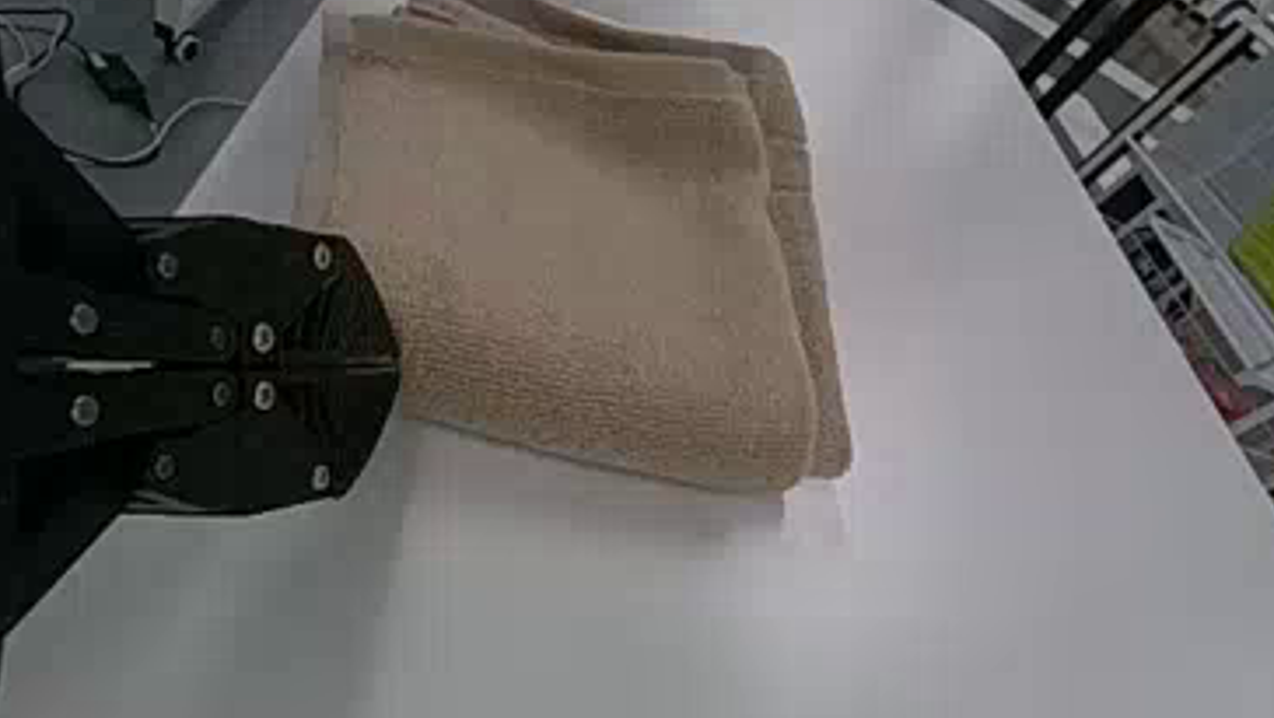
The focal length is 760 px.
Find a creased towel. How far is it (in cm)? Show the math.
Position in the image: (561, 162)
Endpoints: (306, 172), (823, 280)
Apparent size = √((823 − 306)² + (280 − 172)²) = 528 px
Physical size ≈ 19.4 cm
Distance from the camera = focal length × physical size / apparent size = 760 × 19.4 / 528 = 27.9 cm
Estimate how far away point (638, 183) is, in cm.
29.1
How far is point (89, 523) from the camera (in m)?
0.115
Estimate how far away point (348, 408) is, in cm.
18.1
